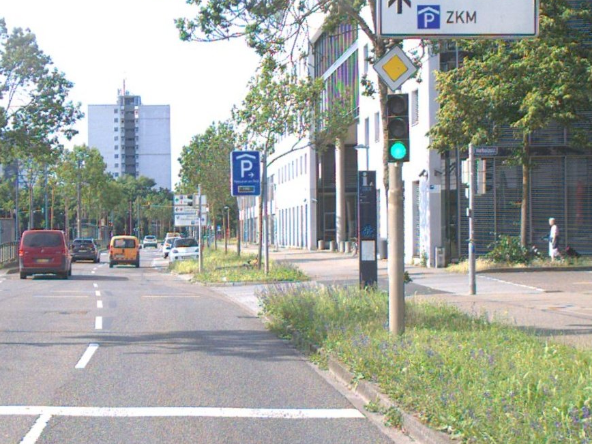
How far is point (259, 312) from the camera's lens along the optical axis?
23.3 m

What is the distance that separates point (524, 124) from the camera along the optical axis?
35789mm

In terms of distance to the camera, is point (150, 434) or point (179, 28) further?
point (179, 28)

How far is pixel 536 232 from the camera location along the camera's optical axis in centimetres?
4275

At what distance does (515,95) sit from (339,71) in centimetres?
2962

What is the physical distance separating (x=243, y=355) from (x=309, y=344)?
101cm

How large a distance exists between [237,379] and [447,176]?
3138cm

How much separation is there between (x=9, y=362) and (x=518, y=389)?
7131mm

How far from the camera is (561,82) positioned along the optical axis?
36.4 metres

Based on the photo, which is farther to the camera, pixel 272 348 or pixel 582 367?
pixel 272 348

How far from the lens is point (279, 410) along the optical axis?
10.0m

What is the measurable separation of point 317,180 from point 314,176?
4.49 feet

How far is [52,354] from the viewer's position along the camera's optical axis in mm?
14579

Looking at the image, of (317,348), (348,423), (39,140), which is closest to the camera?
(348,423)

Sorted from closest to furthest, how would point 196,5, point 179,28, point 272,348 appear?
point 272,348
point 179,28
point 196,5

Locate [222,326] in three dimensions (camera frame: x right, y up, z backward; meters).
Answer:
(-1.32, -1.79, -19.82)

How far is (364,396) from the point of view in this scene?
11136 mm

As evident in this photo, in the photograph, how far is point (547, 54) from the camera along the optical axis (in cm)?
3554

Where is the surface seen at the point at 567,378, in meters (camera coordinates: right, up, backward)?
(2.26, -1.25, -9.45)

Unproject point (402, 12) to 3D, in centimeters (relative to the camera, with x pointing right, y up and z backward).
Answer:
(131, 247, -1384)

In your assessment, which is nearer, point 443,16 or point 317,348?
point 443,16

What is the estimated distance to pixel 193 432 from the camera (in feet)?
28.9

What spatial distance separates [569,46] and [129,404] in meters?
28.5
